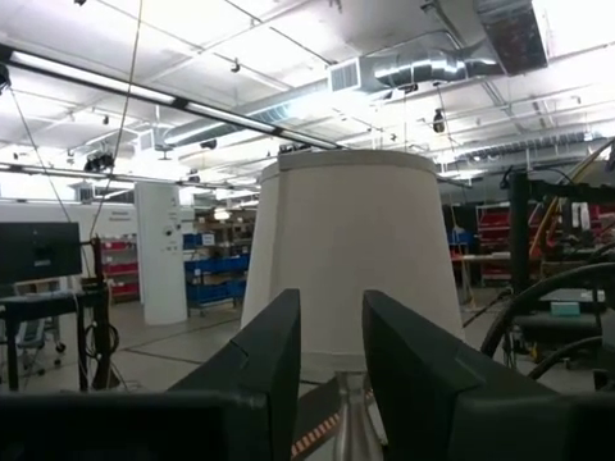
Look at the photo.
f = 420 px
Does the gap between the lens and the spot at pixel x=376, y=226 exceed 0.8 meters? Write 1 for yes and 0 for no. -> 0
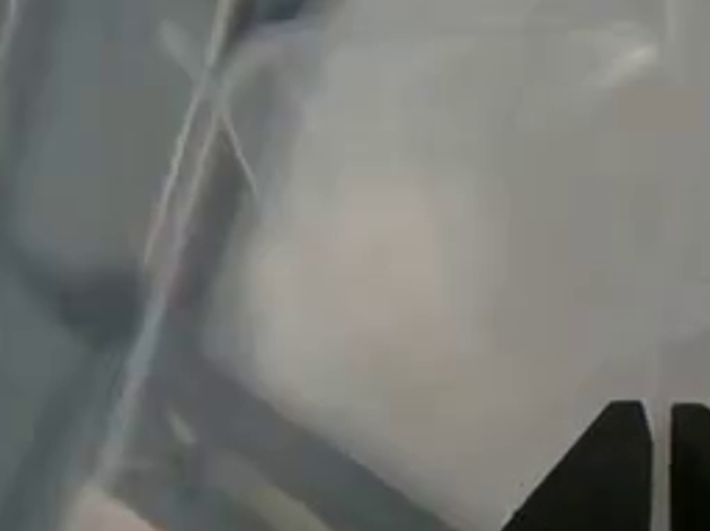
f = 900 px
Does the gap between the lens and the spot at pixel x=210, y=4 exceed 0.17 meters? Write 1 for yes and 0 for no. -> 1
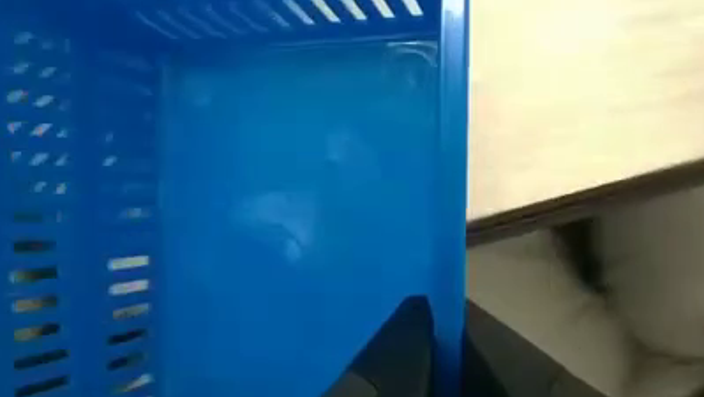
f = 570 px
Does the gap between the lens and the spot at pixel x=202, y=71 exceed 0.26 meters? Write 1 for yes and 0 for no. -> 0
